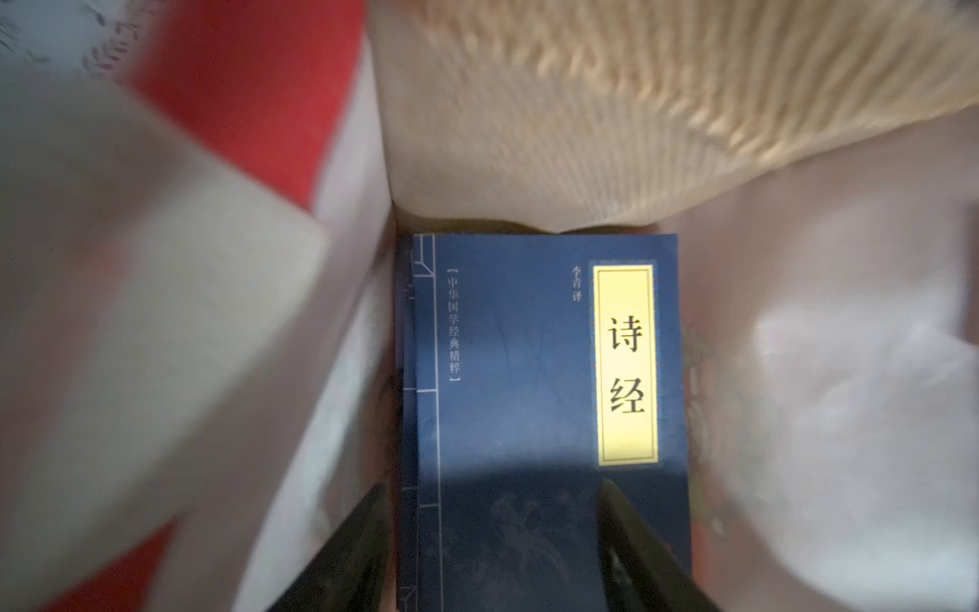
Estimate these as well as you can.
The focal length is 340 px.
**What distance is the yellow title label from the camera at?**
6.0 inches

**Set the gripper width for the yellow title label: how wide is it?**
1.1 inches

